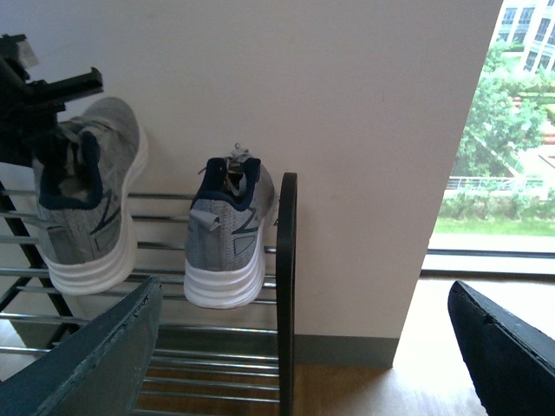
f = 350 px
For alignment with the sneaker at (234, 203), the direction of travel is left.
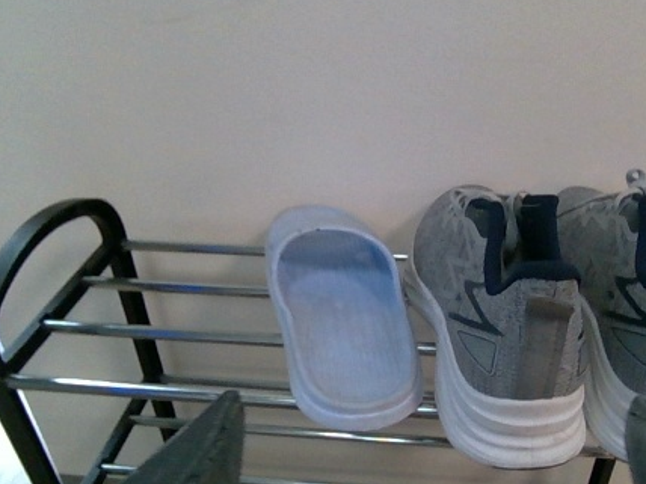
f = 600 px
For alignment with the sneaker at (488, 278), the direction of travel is right.
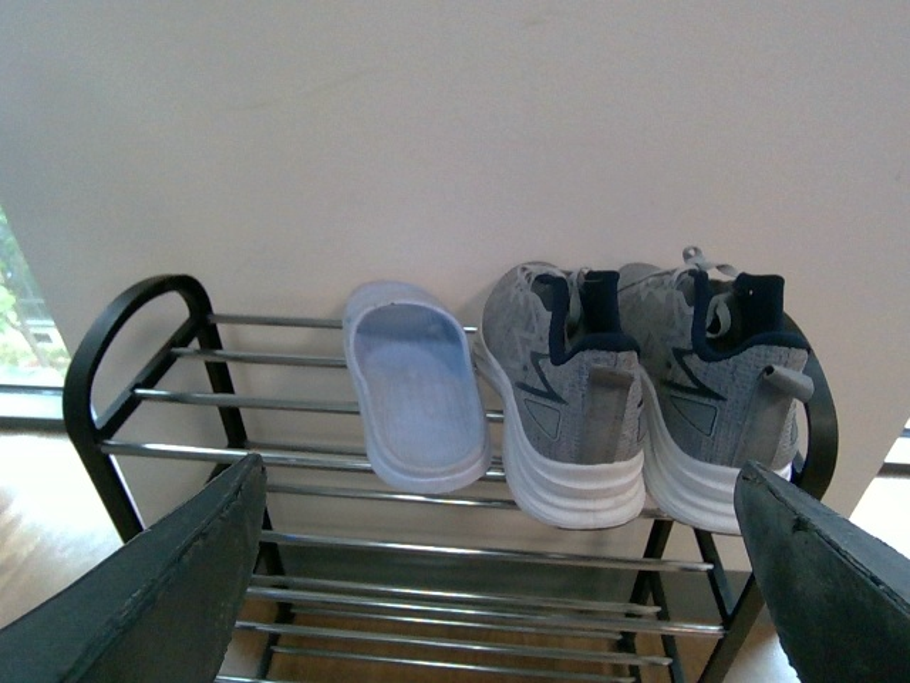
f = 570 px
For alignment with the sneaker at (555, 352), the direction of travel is right.
